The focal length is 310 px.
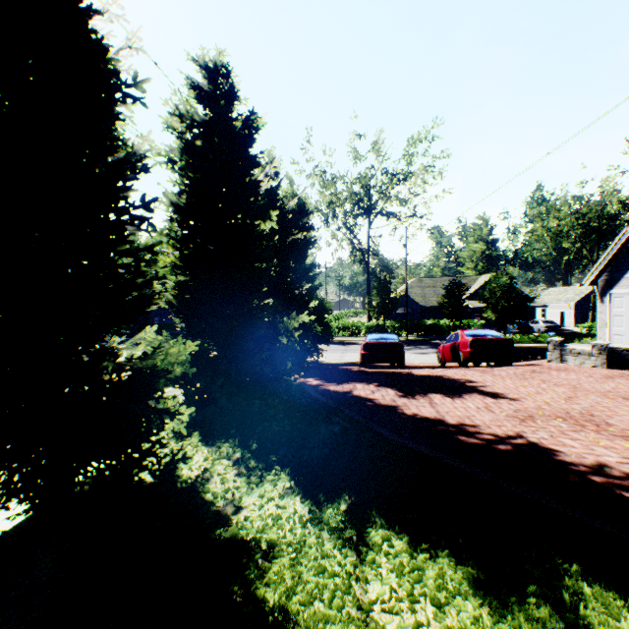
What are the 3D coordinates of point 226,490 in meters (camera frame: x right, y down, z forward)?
(-1.40, 2.80, 4.99)

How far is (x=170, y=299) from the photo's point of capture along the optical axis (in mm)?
9117

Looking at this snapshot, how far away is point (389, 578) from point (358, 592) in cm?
35

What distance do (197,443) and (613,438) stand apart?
7763 mm

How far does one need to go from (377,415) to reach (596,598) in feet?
14.3

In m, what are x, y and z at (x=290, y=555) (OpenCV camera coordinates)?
(-0.28, 2.81, 3.66)

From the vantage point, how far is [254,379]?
9547mm

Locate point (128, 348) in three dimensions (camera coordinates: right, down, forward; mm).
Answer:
(-3592, 654, 6066)

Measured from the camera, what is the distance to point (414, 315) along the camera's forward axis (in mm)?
45031

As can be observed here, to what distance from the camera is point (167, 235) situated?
908 cm

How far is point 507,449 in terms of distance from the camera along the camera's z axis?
5.14 meters

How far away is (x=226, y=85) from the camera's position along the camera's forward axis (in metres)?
9.95

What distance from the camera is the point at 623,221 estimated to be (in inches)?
1193

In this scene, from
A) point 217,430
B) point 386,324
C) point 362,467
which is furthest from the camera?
point 386,324

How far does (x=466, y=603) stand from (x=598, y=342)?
11.6 metres

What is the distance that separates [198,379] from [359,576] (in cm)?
644

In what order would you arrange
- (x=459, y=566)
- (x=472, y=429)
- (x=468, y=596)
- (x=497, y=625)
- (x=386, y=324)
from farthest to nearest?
(x=386, y=324) → (x=472, y=429) → (x=459, y=566) → (x=468, y=596) → (x=497, y=625)

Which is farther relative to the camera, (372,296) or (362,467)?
(372,296)

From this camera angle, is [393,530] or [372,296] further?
[372,296]

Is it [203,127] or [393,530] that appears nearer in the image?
[393,530]

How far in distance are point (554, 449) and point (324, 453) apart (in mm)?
3743

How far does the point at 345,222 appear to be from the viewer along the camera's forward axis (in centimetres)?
4212

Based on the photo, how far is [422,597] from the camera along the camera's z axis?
117 inches
